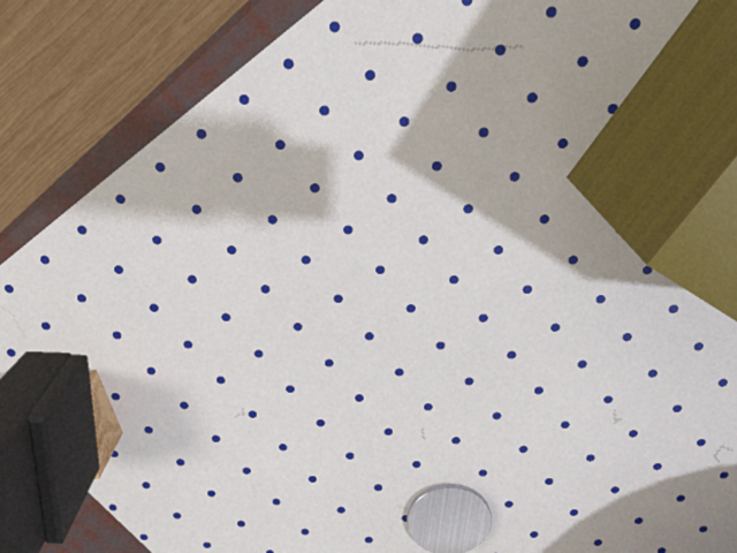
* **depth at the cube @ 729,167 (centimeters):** 13
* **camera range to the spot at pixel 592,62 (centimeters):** 18
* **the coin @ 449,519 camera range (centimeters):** 23
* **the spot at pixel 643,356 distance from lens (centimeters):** 21
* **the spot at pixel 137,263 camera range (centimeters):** 20
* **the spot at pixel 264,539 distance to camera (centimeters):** 23
